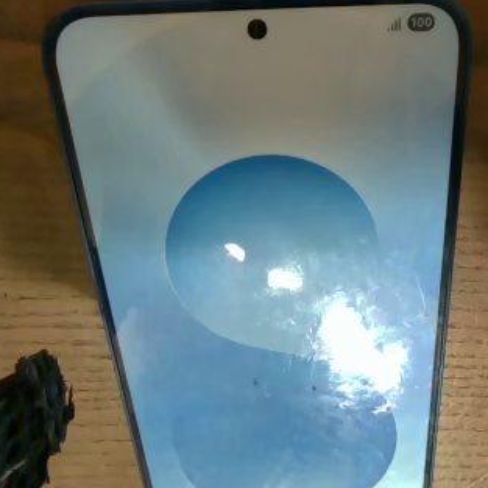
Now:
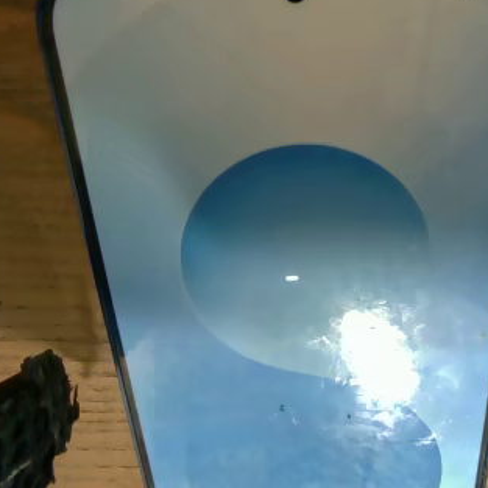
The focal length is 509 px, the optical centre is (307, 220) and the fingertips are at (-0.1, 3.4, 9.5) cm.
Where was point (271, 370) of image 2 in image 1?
[244, 349]
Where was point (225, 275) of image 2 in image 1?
[204, 265]
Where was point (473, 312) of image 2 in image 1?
[416, 295]
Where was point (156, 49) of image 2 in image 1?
[144, 77]
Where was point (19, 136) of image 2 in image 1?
[24, 148]
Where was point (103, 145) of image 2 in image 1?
[99, 157]
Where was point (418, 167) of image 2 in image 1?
[364, 173]
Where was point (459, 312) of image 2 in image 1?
[404, 295]
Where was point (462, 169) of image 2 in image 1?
[401, 174]
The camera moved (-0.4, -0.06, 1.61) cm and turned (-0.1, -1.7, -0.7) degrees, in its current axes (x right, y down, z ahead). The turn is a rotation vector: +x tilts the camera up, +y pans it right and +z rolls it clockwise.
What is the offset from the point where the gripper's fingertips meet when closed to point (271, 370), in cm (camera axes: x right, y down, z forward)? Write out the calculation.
In image 1: (244, 349)
Lens distortion: small
Corrected for the turn = (244, 349) rotated by (0.1, 1.7, 0.7) degrees = (258, 347)
Shift in y = 347 - 370 = -23 px
Pixels from centre = 347 - 220 = 127 px
Depth = (focal length * move down - pixels from centre * move ahead) / shift = (509 * (-0.06) - 127 * 1.61) / (-23) = (-30.54 - 204.47) / (-23) = -235.01 / (-23) = 10.2 cm
Right of the camera = (x - centre x) * depth / focal length = (271 - 307) * 10.2 / 509 = -0.7 cm
Down from the camera = (y - centre y) * depth / focal length = (370 - 220) * 10.2 / 509 = 3.0 cm
From the fingertips = (right, down, depth) - fingertips = (-0.7, 3.0, 10.2) - (-0.1, 3.4, 9.5) = (-0.6, -0.4, 0.7) cm
Would the fingertips close on that exact spot? maybe
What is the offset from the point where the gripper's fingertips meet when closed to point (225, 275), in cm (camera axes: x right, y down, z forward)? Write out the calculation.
In image 1: (204, 265)
Lens distortion: small
Corrected for the turn = (204, 265) rotated by (0.1, 1.7, 0.7) degrees = (219, 263)
Shift in y = 263 - 275 = -12 px
Pixels from centre = 263 - 220 = 43 px
Depth = (focal length * move down - pixels from centre * move ahead) / shift = (509 * (-0.06) - 43 * 1.61) / (-12) = (-30.54 - 69.23) / (-12) = -99.77 / (-12) = 8.3 cm
Right of the camera = (x - centre x) * depth / focal length = (225 - 307) * 8.3 / 509 = -1.3 cm
Down from the camera = (y - centre y) * depth / focal length = (275 - 220) * 8.3 / 509 = 0.9 cm
From the fingertips = (right, down, depth) - fingertips = (-1.3, 0.9, 8.3) - (-0.1, 3.4, 9.5) = (-1.2, -2.5, -1.2) cm
Would the fingertips close on that exact spot? no
